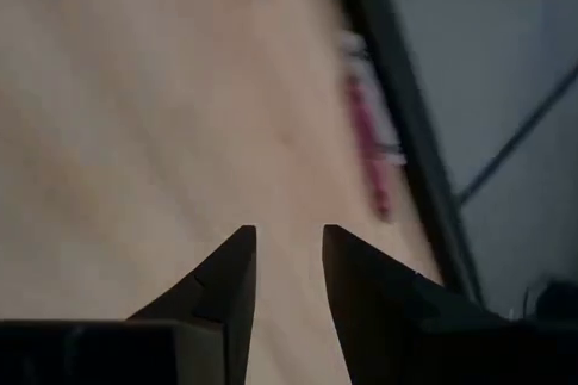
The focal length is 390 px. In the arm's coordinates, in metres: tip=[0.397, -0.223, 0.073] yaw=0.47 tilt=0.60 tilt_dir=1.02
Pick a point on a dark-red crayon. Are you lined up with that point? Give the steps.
Dark-red crayon: at (368, 146)
Spot straight below the gripper: (194, 203)
Error right in the picture ≈ 0.108 m
Error up in the picture ≈ 0.027 m
Picture right, in the arm's axes = (cos(yaw), sin(yaw)) = (cos(0.47), sin(0.47)) = (0.892, 0.453)
Picture up, in the arm's axes = (-sin(yaw), cos(yaw)) = (-0.453, 0.892)
Move = error right × picture right + error up × picture up = 0.108 × (0.892, 0.453) + 0.027 × (-0.453, 0.892) = (0.084, 0.073) m
Goal = tip + move = (0.397, -0.223) + (0.084, 0.073) = (0.481, -0.150) m
Length of the move = √(0.084² + 0.073²) = 0.111 m
Lined up (within 0.02 m)? 0.111 ≥ 0.02, so no
